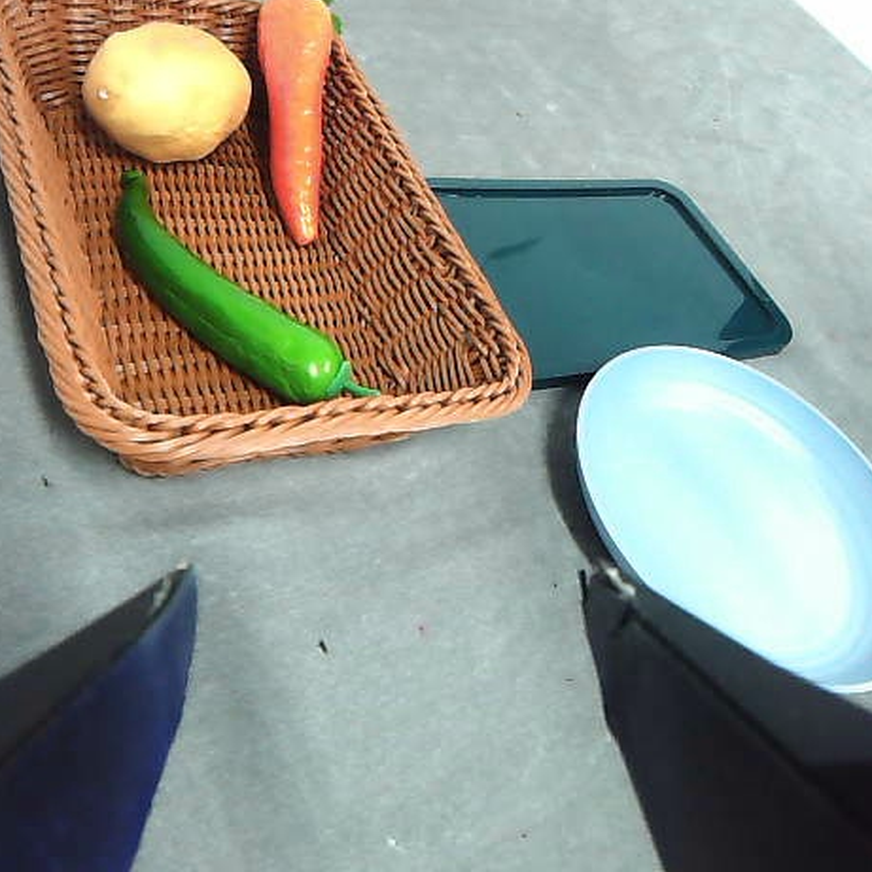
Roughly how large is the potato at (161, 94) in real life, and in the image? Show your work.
Real span ~ 7.5 cm
Edges: (115, 141), (218, 38)
Apparent span = sqrt((218 - 115)**2 + (141 - 38)**2) = 146 px
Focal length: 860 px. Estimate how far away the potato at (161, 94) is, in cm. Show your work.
Depth = focal length * real span / apparent span = 860 * 7.5 / 146 = 44.2 cm
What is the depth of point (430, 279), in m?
0.41
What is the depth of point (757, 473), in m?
0.47
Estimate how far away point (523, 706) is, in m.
0.34
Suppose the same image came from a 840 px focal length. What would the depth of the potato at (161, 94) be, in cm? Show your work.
Depth = focal length * real span / apparent span = 840 * 7.5 / 146 = 43.2 cm
